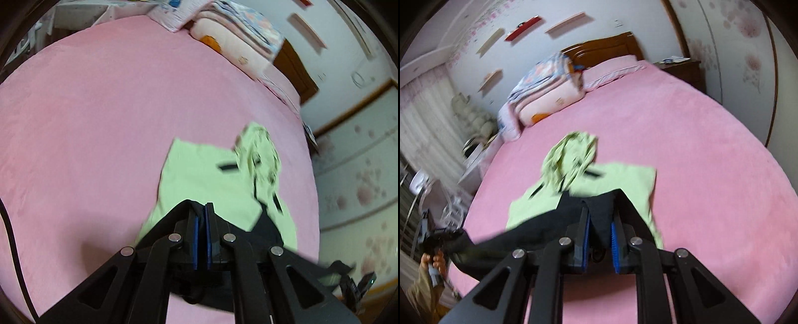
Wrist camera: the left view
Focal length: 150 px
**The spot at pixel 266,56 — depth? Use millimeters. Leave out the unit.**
782

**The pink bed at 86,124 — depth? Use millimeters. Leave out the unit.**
262

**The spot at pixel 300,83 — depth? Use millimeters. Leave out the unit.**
1196

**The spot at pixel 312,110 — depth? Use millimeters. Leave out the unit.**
1443

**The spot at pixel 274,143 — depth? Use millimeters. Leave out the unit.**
686

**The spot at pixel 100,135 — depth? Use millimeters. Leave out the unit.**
274

